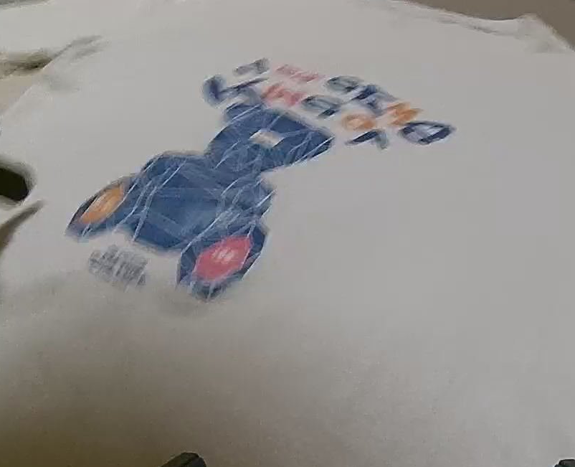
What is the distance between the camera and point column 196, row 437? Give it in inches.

6.4

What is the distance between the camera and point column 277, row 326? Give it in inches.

7.4

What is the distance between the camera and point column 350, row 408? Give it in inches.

6.4

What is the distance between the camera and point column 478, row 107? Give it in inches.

10.9

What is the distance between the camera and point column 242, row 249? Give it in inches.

8.5

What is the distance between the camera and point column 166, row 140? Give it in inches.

10.9

